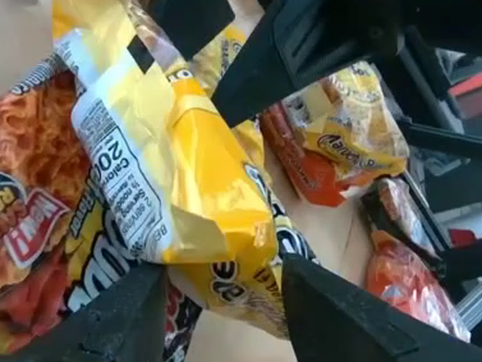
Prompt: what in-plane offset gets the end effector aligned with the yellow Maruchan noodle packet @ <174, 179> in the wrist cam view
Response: Go 1.3 cm to the left and 2.6 cm up.

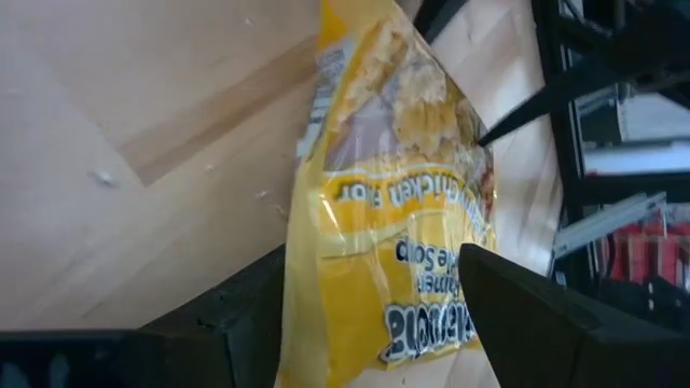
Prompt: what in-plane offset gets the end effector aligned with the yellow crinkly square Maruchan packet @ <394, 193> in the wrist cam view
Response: Go 0.4 cm to the right and 1.9 cm up.

